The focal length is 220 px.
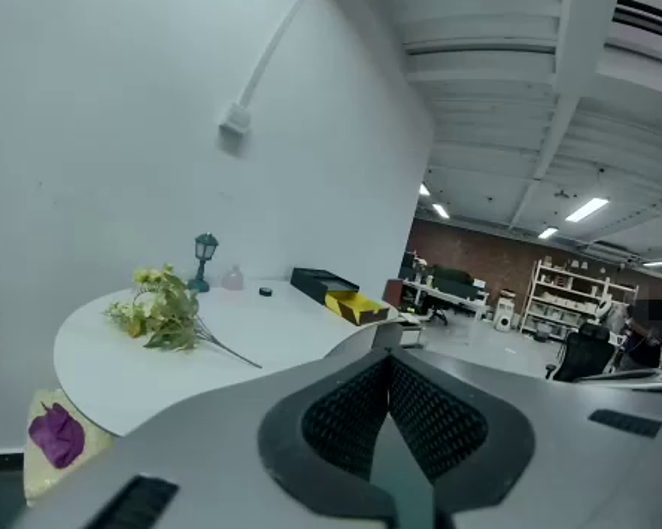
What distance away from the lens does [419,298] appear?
420.2 centimetres

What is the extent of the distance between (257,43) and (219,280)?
895 millimetres

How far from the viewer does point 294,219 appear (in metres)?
1.082

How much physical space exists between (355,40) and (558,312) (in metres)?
6.592

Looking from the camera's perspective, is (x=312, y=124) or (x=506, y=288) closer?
(x=312, y=124)

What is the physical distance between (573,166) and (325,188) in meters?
3.040

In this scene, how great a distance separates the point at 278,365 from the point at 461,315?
19.408 feet

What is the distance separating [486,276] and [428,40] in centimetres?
526.2

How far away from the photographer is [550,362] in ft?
8.890

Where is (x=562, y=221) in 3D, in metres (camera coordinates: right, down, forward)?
(4.763, -0.784, 3.073)

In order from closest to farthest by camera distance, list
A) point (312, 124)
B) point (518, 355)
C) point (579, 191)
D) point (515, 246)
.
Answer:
point (312, 124) → point (579, 191) → point (518, 355) → point (515, 246)

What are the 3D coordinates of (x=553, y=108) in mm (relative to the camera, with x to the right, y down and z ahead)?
(1854, -1339, 1038)

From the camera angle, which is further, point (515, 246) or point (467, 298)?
point (515, 246)

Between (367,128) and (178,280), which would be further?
(367,128)

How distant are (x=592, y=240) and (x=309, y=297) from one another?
6.579 m

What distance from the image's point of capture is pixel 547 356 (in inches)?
117.08

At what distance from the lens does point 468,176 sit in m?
3.173

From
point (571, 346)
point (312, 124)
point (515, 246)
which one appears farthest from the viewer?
point (515, 246)

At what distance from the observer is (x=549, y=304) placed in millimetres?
3897

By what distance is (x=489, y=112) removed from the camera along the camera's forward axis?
153.4 cm

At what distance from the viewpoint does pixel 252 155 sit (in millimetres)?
819

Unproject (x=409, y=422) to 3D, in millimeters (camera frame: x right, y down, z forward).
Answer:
(28, 65, 79)

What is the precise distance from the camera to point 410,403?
0.080 metres
